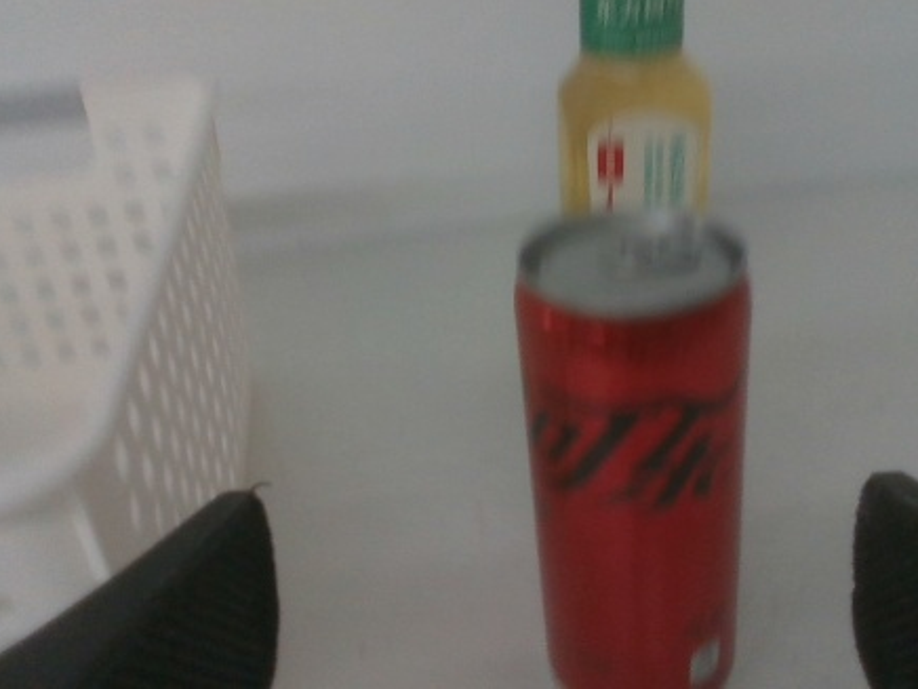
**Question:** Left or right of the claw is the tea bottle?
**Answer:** right

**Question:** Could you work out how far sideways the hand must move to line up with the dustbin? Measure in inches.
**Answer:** 8.9 to the left

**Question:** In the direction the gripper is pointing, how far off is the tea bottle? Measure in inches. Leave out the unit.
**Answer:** 10.7

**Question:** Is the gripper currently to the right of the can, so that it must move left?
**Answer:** No

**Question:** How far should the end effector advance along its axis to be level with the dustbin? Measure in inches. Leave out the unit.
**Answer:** 11.4

